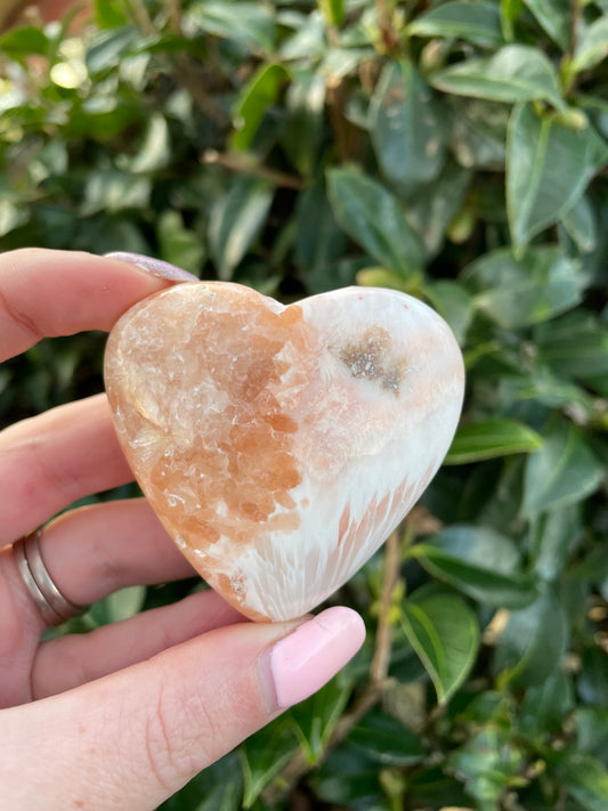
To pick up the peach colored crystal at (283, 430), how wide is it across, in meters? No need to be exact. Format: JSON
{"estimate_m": 0.06}
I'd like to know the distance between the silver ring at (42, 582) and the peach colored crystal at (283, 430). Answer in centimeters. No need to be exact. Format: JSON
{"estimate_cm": 7}
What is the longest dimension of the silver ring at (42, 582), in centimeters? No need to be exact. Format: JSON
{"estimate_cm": 2}
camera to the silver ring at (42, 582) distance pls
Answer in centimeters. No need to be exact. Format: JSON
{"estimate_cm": 22}
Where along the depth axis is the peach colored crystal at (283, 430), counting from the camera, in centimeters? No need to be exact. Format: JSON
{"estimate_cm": 18}
